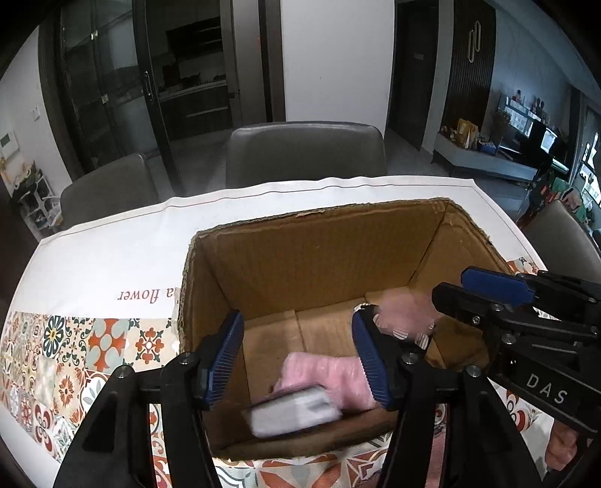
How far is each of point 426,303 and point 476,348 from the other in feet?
0.306

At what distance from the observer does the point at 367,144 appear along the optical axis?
471 millimetres

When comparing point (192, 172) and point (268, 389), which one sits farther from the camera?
point (192, 172)

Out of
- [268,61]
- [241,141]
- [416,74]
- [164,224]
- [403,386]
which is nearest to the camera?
[403,386]

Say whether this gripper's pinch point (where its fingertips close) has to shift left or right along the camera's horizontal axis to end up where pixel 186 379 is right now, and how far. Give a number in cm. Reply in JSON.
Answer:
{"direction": "left", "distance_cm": 3.8}

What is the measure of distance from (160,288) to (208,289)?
0.662 ft

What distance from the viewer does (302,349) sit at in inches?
9.30

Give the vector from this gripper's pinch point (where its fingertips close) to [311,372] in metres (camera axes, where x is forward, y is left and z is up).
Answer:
(0.055, -0.013, -0.068)

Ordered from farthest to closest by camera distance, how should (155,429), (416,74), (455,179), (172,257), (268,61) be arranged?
1. (416,74)
2. (268,61)
3. (455,179)
4. (172,257)
5. (155,429)

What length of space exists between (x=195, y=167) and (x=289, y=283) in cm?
234.4

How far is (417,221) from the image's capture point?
19.5cm

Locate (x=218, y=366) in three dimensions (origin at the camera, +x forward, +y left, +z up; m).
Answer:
(0.076, 0.030, -0.042)

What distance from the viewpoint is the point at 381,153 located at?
0.481 m

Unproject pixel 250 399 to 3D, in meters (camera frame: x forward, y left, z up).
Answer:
(0.201, 0.048, -0.149)

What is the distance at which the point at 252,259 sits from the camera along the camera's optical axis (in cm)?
18.7

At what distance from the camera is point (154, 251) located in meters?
0.359

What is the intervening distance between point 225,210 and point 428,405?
0.435 m

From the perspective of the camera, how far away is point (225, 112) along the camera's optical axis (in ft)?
8.217

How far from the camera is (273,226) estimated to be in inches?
6.62

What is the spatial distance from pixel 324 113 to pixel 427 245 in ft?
3.730

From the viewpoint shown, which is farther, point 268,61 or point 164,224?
point 268,61

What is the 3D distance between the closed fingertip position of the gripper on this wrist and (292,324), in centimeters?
13.3

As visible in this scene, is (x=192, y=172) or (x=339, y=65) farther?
(x=192, y=172)

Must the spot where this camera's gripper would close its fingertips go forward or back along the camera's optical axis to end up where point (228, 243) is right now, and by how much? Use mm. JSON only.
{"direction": "forward", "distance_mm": 38}

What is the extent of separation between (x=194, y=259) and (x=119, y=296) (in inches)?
10.93

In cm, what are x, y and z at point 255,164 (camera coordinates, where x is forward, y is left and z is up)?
(48.5, 9.5, 20.3)

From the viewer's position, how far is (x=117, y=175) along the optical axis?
43.2cm
